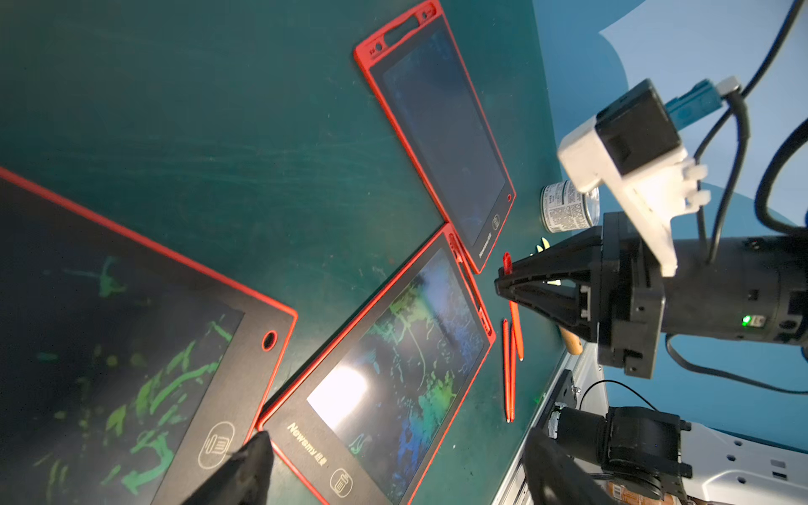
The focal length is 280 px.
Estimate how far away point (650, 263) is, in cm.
16.0
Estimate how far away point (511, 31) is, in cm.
38.9
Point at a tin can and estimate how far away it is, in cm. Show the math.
Location: (565, 208)
Edge pixels: (541, 209), (599, 202)
Span in the image = √((599 − 541)² + (209 − 202)²) = 58 px
Physical span ≈ 8.2 cm
Depth = focal length × physical span ÷ span in the image = 280 × 8.2 ÷ 58 = 39.6 cm
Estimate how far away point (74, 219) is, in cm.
11.1
